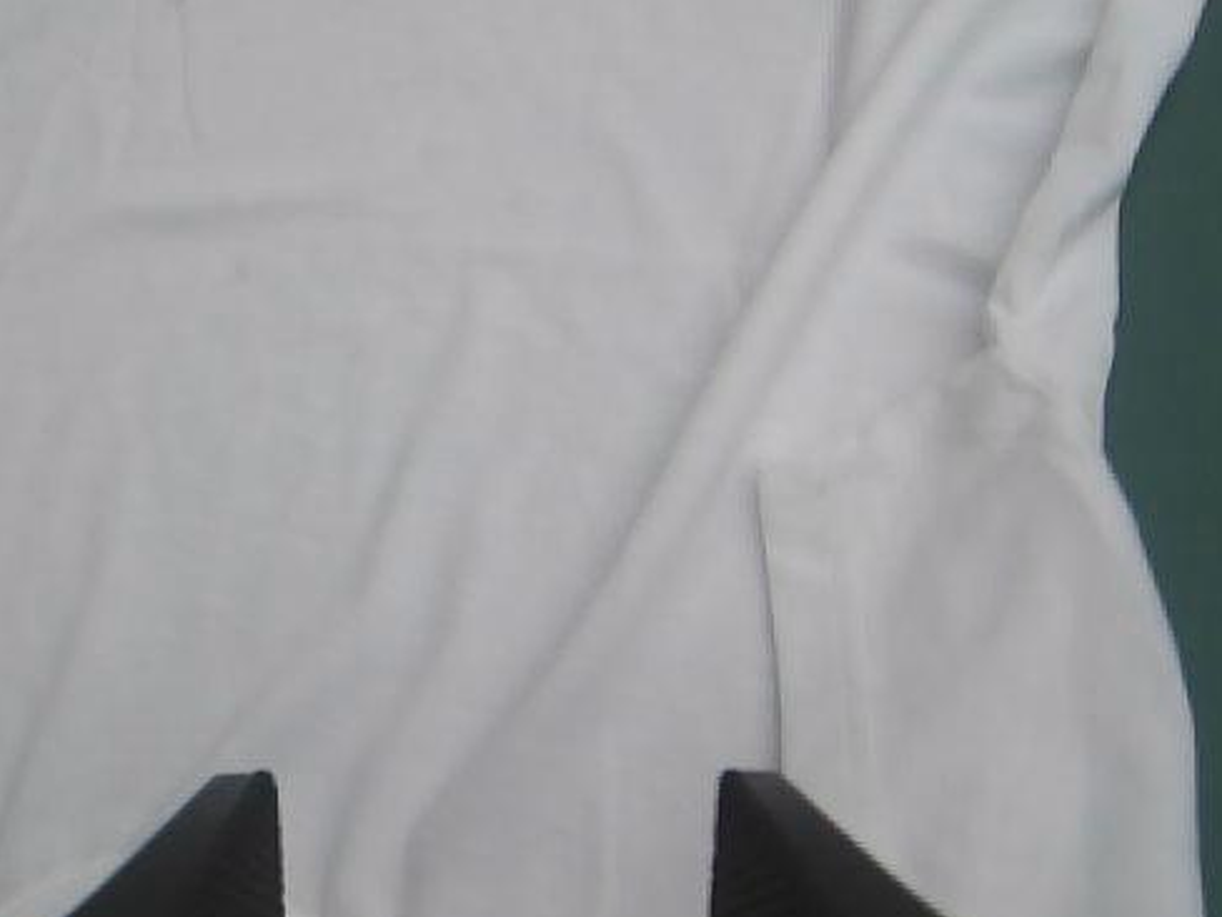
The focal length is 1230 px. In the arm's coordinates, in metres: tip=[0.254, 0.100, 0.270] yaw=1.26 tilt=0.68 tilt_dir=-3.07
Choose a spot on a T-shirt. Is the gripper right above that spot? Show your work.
T-shirt: pixel (494, 417)
Spot straight below the gripper: (697, 867)
Offset right in the picture ≈ -0.053 m
Offset up in the picture ≈ 0.119 m
Picture right, in the arm's axes = (cos(yaw), sin(yaw)) = (cos(1.26), sin(1.26)) = (0.306, 0.952)
Picture up, in the arm's axes = (-sin(yaw), cos(yaw)) = (-0.952, 0.306)
Move = offset right × picture right + offset up × picture up = -0.053 × (0.306, 0.952) + 0.119 × (-0.952, 0.306) = (-0.130, -0.014) m
Goal = tip + move = (0.254, 0.100) + (-0.130, -0.014) = (0.124, 0.086) m
Distance to move = √((-0.130)² + (-0.014)²) = 0.131 m
Lined up (within 0.02 m)? 0.131 ≥ 0.02, so no
